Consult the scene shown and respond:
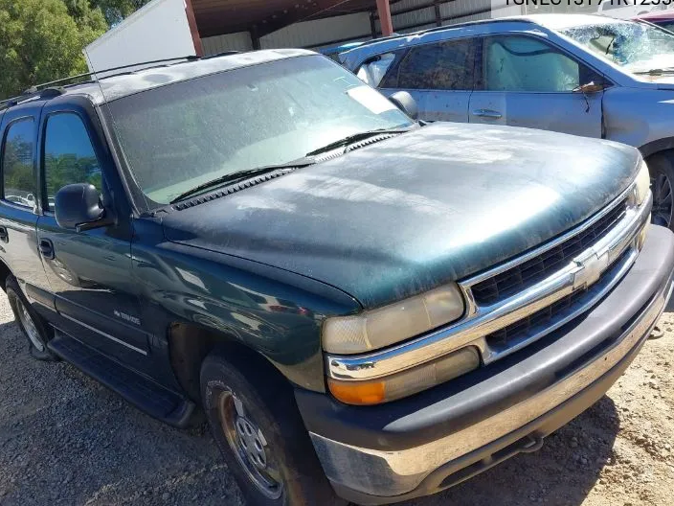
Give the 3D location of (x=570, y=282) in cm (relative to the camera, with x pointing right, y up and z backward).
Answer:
(87, -11, -244)

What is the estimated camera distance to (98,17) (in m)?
32.0

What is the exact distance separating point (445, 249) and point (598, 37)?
440 centimetres

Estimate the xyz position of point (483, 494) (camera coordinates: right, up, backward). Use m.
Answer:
(0.64, -1.06, -2.82)

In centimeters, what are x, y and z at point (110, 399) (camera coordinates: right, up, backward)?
(-156, -101, -436)

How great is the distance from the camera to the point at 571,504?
2.70 meters

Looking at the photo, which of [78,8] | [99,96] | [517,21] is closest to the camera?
[99,96]

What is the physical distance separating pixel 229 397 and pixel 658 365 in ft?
7.78

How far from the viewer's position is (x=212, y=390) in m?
2.75

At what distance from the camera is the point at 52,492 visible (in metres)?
3.40

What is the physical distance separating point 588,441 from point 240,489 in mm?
1634

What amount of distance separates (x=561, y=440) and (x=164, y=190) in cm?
222

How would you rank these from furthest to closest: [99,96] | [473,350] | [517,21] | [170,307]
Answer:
[517,21], [99,96], [170,307], [473,350]

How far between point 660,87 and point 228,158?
3.52 metres

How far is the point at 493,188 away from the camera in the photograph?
258cm

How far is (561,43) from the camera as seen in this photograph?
5.53 meters

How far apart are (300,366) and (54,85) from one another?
10.00 feet

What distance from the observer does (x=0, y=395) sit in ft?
15.5

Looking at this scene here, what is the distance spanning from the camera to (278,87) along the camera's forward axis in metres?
3.64

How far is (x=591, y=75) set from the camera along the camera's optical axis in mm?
5346

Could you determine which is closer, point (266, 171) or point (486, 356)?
point (486, 356)

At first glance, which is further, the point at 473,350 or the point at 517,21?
the point at 517,21

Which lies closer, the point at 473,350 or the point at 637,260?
the point at 473,350
